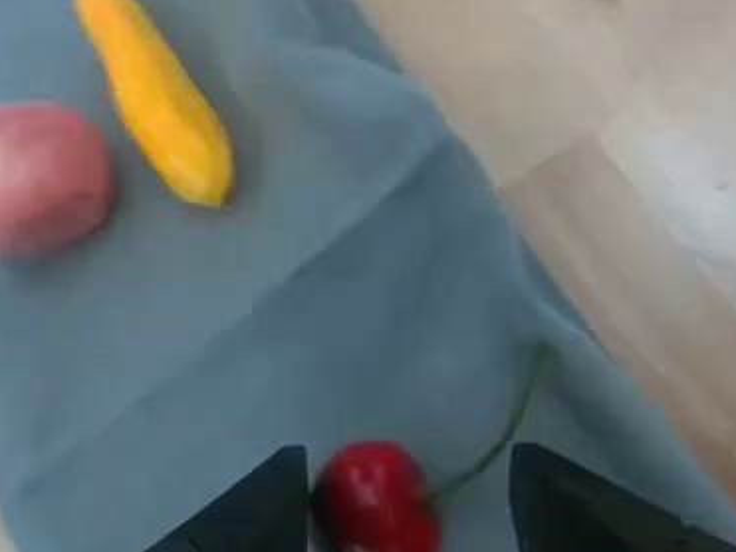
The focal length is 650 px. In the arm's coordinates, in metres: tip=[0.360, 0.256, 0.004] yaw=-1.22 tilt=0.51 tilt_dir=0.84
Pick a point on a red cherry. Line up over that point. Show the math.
Red cherry: pixel (377, 511)
Where the gripper would land: (411, 465)
Gap right in the image ≈ -0.005 m
Gap up in the image ≈ -0.007 m
Image right, in the arm's axes = (cos(yaw), sin(yaw)) = (cos(-1.22), sin(-1.22)) = (0.344, -0.939)
Image up, in the arm's axes = (-sin(yaw), cos(yaw)) = (0.939, 0.344)
Move = gap right × image right + gap up × image up = -0.005 × (0.344, -0.939) + (-0.007) × (0.939, 0.344) = (-0.008, 0.002) m
Goal = tip + move = (0.360, 0.256) + (-0.008, 0.002) = (0.352, 0.258) m
Distance to move = √((-0.008)² + 0.002²) = 0.008 m
Lined up to begin with (within 0.02 m)? 0.008 < 0.02, so yes
